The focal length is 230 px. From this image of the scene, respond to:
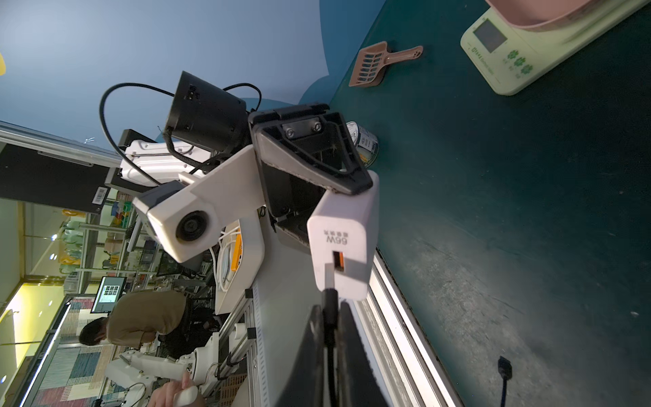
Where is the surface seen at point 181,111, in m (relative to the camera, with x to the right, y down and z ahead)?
(-0.121, -0.063, 0.192)

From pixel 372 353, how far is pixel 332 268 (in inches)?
13.41

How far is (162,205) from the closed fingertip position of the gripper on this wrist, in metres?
0.106

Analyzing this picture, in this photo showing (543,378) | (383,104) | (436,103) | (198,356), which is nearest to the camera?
(543,378)

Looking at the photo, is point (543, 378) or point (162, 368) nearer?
point (543, 378)

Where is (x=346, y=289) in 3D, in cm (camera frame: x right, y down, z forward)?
(1.0, 4.5, 11.4)

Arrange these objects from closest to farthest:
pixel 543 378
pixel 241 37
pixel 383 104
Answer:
pixel 543 378, pixel 383 104, pixel 241 37

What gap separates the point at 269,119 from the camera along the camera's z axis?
157mm

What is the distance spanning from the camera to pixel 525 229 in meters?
0.252

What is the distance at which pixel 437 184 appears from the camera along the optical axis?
13.65 inches

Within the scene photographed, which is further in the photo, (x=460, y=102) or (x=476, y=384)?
(x=460, y=102)

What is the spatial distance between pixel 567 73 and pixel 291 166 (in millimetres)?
332

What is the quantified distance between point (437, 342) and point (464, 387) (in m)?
0.046

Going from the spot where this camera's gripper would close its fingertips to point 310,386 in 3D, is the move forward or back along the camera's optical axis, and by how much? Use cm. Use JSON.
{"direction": "back", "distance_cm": 3.3}

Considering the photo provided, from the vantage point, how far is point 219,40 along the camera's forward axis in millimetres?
567

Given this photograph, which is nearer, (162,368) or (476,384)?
(476,384)

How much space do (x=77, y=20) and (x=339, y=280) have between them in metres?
0.735

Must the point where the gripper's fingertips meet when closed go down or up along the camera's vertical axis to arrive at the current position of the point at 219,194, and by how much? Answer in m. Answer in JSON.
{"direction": "up", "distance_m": 0.049}

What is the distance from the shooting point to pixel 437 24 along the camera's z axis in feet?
1.369

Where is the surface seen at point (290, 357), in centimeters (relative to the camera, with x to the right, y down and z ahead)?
(-8.3, 36.4, 53.8)

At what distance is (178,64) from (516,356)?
0.804 m

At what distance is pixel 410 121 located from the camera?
1.372 feet

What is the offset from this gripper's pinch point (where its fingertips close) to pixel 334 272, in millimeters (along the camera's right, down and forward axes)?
(4, -14, 16)

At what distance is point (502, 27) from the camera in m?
0.305

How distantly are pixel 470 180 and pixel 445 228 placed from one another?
6.8cm

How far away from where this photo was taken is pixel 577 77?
0.246 m

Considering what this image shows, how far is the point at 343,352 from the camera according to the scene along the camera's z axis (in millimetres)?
72
